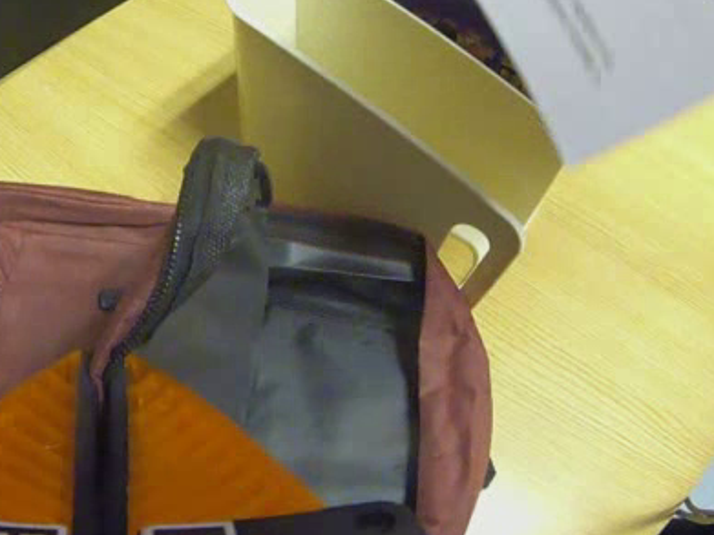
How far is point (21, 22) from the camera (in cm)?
39.6

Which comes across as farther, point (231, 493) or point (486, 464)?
point (486, 464)

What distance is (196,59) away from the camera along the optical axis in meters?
0.504

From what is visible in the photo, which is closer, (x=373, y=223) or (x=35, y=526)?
(x=35, y=526)

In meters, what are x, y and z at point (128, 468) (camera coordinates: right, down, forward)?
(-0.038, 0.045, 0.100)

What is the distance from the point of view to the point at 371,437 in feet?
1.077

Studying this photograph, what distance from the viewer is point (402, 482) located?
0.322 m

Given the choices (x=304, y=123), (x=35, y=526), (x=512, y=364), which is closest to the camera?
(x=35, y=526)

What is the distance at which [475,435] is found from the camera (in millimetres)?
344

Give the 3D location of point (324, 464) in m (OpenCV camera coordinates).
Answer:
(-0.007, 0.123, 0.312)

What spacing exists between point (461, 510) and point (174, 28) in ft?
1.761

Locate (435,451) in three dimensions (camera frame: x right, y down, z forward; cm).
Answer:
(5.6, 12.2, 33.3)

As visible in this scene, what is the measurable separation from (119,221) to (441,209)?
0.185 metres

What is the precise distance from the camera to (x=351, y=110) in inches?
12.32

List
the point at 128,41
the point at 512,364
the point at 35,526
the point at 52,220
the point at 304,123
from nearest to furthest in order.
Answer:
the point at 35,526 < the point at 52,220 < the point at 304,123 < the point at 512,364 < the point at 128,41

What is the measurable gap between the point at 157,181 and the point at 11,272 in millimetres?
183

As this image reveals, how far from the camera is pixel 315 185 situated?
40.5 cm

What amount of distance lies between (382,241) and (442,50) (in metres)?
0.138

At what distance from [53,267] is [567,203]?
1.335ft

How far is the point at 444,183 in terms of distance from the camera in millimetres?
315

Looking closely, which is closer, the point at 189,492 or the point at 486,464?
the point at 189,492

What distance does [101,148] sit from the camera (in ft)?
1.453

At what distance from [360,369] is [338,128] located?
0.159 metres
